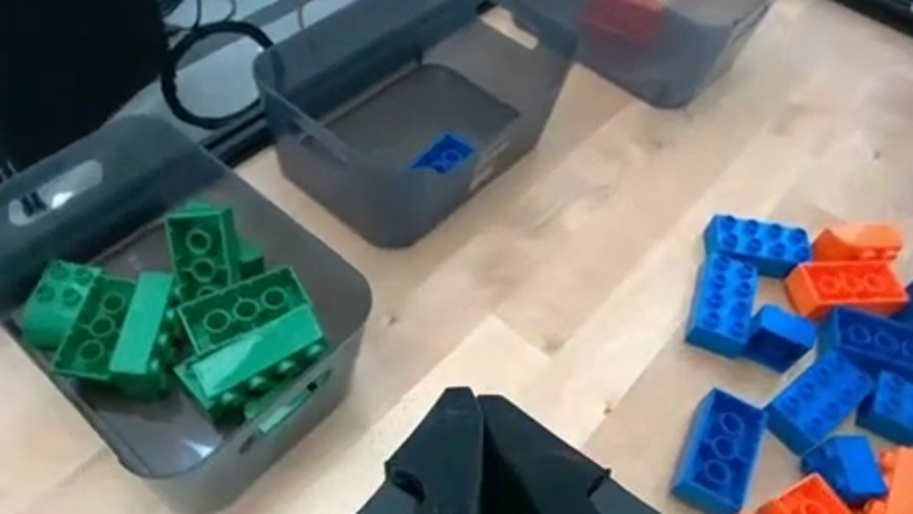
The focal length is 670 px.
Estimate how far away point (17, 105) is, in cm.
134.3
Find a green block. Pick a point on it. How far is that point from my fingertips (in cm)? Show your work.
Where the fingertips would meet: pixel (470, 431), depth ≈ 11.0 cm
Green block: pixel (66, 278), depth ≈ 38.7 cm
Ahead = object depth - fingertip depth = 38.7 - 11.0 = 27.7 cm
Right of the fingertips ≈ -20.9 cm
Down from the fingertips ≈ -4.0 cm
Total distance = √(ahead² + right² + down²) = √(27.7² + (-20.9)² + (-4.0)²) = 34.9 cm
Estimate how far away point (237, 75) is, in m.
1.728
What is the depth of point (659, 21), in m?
0.498
